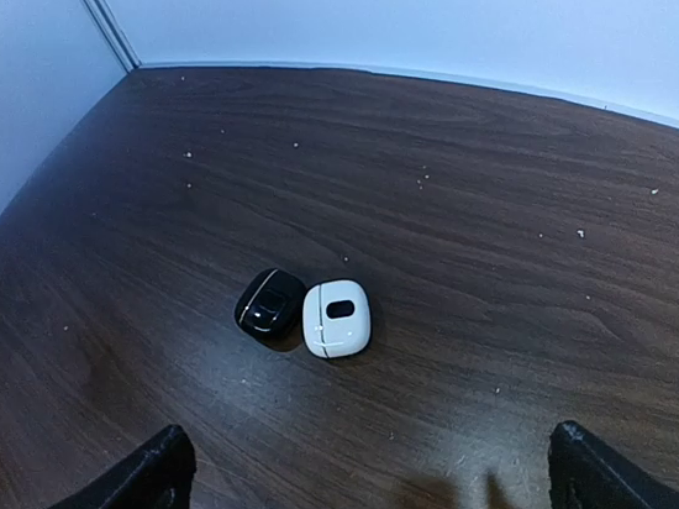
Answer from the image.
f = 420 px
camera depth of the white charging case at (x=336, y=314): 26.9 centimeters
distance, fingertips to the small black case at (x=269, y=303): 20.5 centimeters
the white charging case at (x=336, y=314) left-right relation to gripper: left
